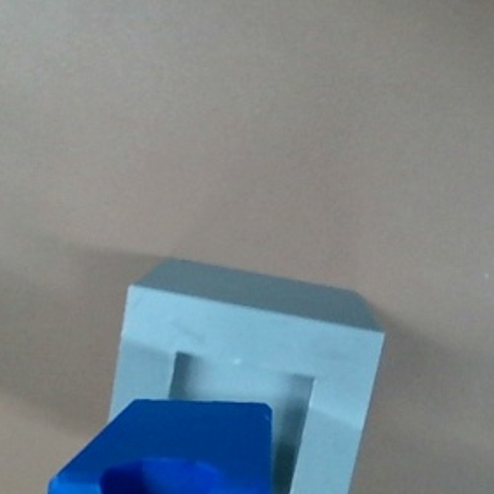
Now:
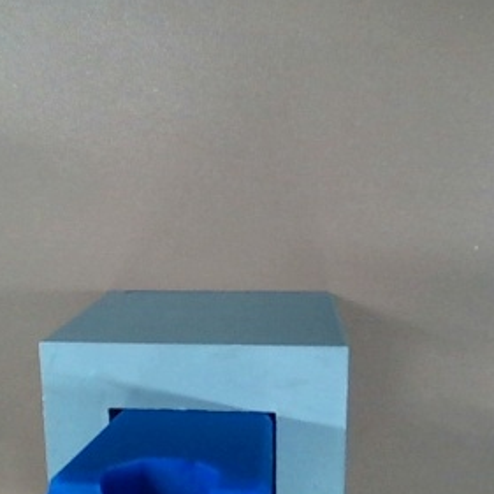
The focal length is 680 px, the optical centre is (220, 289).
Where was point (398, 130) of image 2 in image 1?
[439, 166]
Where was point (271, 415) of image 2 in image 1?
[310, 379]
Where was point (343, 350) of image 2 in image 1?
[379, 336]
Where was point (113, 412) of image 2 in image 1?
[178, 355]
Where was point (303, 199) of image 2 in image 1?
[349, 209]
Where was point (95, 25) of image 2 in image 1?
[200, 28]
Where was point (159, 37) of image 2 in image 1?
[253, 49]
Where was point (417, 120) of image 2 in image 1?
[457, 160]
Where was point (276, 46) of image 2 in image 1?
[351, 76]
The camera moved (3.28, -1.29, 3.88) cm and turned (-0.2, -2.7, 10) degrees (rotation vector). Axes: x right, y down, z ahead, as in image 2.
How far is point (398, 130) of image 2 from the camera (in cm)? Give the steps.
Match in image 1: (439, 166)
Lens distortion: small
Without the rotation = (439, 166) rotated by (0.2, 2.7, -10) degrees = (449, 122)
Disparity in x = 449 − 398 = 51 px
Pixels from centre = 449 − 220 = 229 px
Depth = (focal length × move right − pixels from centre × move ahead) / disparity = (680 × 3.28 − 229 × 3.88) / 51 = (2230.4 − 888.52) / 51 = 1341.88 / 51 = 26.3 cm
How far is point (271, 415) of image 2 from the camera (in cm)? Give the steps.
Match in image 1: (310, 379)
Lens distortion: small
Without the rotation = (310, 379) rotated by (0.2, 2.7, -10) degrees = (357, 357)
Disparity in x = 357 − 271 = 86 px
Pixels from centre = 357 − 220 = 137 px
Depth = (focal length × move right − pixels from centre × move ahead) / disparity = (680 × 3.28 − 137 × 3.88) / 86 = (2230.4 − 531.56) / 86 = 1698.84 / 86 = 19.8 cm
